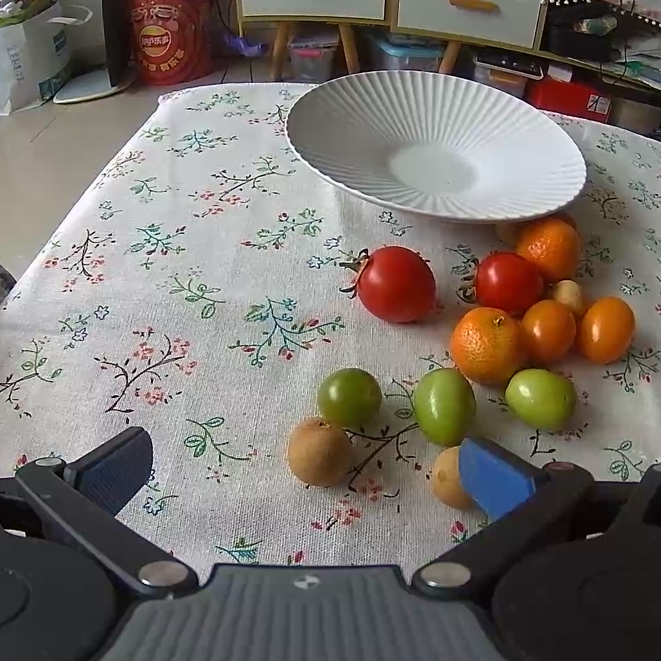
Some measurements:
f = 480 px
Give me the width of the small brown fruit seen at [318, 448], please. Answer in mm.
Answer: 26 mm
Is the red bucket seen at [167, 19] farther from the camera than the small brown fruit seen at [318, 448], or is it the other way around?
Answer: the red bucket
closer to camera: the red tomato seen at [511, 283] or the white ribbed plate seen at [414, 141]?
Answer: the red tomato
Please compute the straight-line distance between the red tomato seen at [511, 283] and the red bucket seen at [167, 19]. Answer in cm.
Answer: 126.2 cm
